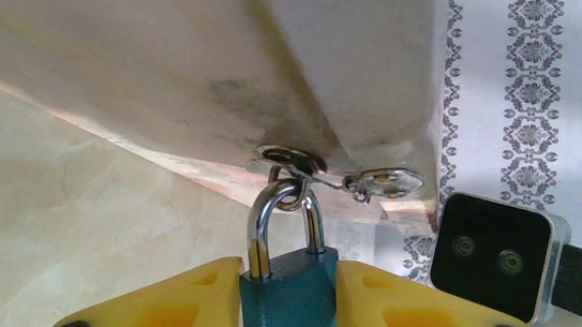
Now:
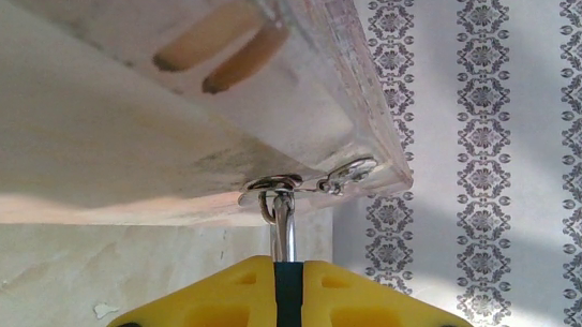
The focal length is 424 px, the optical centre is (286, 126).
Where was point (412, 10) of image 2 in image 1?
[461, 1]
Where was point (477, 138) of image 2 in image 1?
[523, 136]
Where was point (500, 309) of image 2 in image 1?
hidden
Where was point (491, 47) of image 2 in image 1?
[543, 43]
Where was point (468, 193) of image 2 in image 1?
[512, 190]
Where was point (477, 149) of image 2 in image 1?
[523, 146]
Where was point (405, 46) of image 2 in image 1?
[452, 39]
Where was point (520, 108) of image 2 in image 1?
[570, 107]
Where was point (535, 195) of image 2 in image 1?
[581, 195]
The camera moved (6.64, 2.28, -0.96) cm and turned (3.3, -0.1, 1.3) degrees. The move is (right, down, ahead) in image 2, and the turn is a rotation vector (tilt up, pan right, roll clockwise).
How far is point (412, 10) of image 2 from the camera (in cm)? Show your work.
Match in image 1: (461, 1)
Lens distortion: small
Corrected for the turn = (461, 1) rotated by (-3.3, 0.1, -1.3) degrees = (457, 23)
Shift in x = 457 - 412 = 45 px
Pixels from centre = 457 - 286 = 171 px
Depth = (focal length * move right - pixels from centre * move ahead) / shift = (424 * 6.64 - 171 * (-0.96)) / 45 = (2815.36 - (-164.16)) / 45 = 2979.52 / 45 = 66.2 cm
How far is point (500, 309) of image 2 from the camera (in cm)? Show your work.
Match in image 1: hidden, so can't triangulate
Estimated depth ≈ 58.6 cm
